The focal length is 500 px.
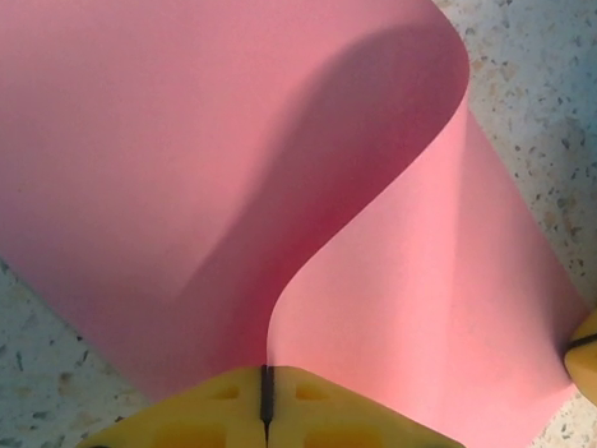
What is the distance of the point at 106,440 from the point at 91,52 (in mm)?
66

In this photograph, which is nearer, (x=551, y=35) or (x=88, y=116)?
(x=88, y=116)

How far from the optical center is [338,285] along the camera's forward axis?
0.111m

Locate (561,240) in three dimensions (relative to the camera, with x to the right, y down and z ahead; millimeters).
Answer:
(71, 4, 140)

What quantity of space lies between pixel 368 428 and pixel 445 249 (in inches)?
2.46

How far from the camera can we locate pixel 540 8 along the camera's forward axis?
0.423 ft

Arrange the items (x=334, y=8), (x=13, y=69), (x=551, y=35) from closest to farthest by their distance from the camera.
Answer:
(x=13, y=69), (x=334, y=8), (x=551, y=35)

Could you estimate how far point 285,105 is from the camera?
10.4cm

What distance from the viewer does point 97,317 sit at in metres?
0.093

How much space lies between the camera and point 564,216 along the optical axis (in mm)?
139

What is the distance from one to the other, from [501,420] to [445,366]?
0.026m

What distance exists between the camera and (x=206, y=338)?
0.334 feet

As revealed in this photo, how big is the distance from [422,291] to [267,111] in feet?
0.184

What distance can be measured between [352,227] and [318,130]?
0.023m

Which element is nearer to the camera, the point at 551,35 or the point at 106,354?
the point at 106,354

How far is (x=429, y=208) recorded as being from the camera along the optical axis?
4.72 inches

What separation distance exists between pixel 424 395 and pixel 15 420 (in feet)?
0.298

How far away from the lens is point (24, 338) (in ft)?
0.289

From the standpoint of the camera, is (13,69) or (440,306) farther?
(440,306)

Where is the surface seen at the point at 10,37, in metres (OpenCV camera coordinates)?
(-0.050, -0.033, 0.082)

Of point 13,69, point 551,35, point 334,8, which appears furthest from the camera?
point 551,35

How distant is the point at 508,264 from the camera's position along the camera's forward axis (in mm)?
133

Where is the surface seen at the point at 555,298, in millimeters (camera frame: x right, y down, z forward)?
(70, 20, 141)
